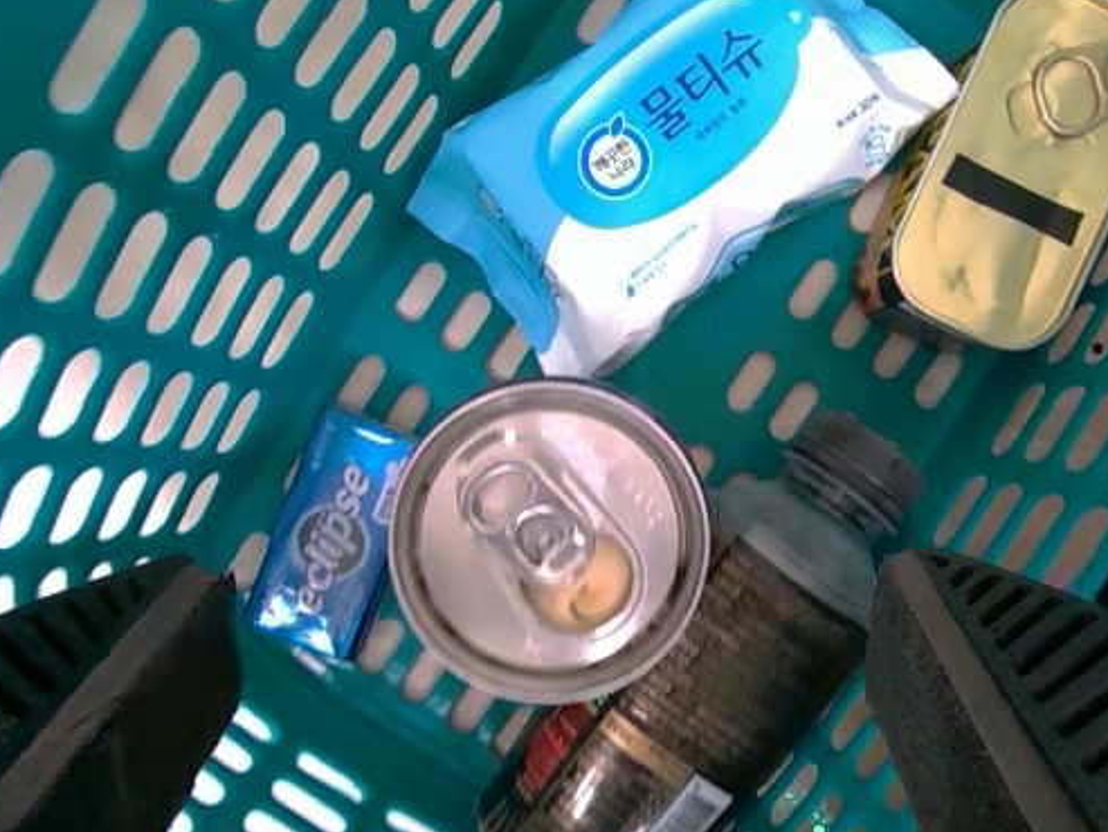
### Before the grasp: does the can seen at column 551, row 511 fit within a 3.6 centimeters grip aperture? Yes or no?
No

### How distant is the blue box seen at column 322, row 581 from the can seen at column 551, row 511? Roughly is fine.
15 centimeters

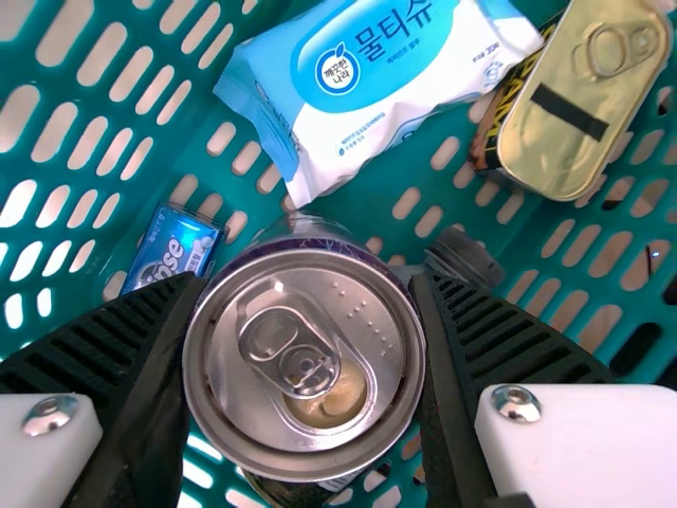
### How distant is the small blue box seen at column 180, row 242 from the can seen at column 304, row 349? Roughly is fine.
15 centimeters

